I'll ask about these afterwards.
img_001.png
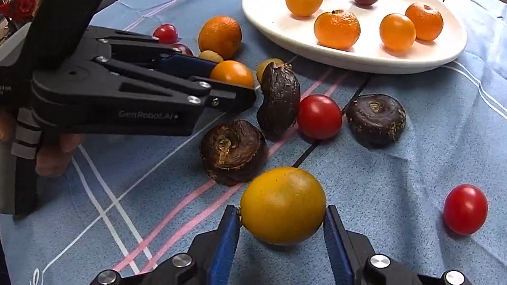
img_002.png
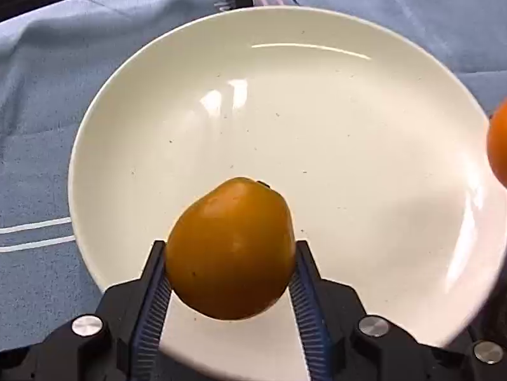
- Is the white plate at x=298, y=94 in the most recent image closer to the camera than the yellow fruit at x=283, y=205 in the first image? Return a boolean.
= False
